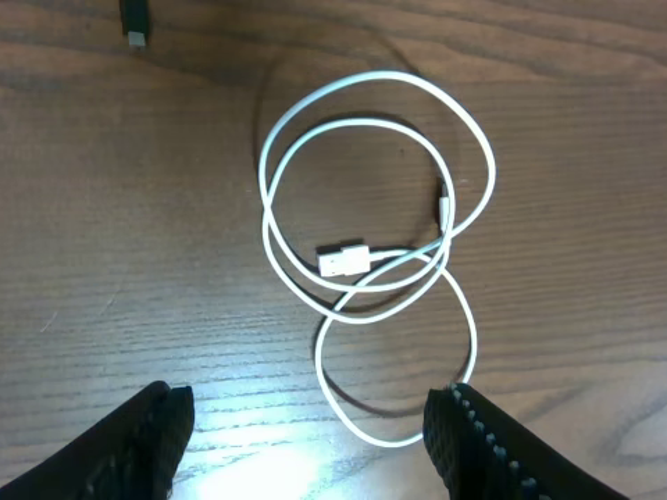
Along the camera's viewing axis, the surface at (15, 311) is 0.192 m out.
The distance between the camera and the surface at (50, 340) comes out to 0.197 m.
distance from the surface at (361, 193) to the surface at (626, 160) is roughly 0.166 m
The camera sees the surface at (467, 436) at a depth of 0.086 m.
In this image, the depth of the surface at (334, 204) is roughly 0.228 m.
A straight line from the surface at (50, 340) to the surface at (334, 204) would be 0.147 m long.
